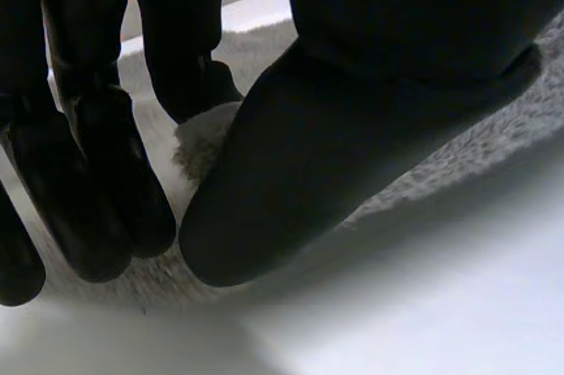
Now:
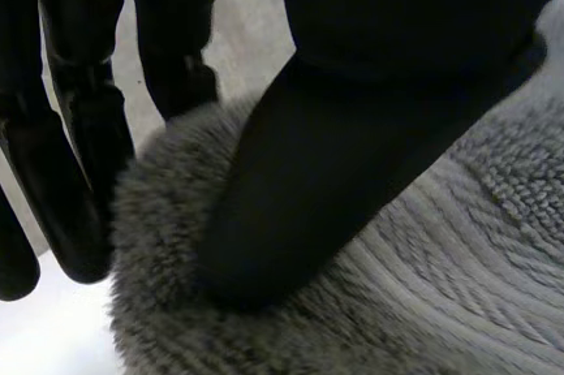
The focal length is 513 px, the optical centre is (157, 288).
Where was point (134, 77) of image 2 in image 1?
out of view
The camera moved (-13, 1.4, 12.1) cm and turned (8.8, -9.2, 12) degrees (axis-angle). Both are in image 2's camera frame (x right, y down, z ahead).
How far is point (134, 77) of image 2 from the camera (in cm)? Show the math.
In image 1: out of view, so can't triangulate
Depth ≈ 50.1 cm
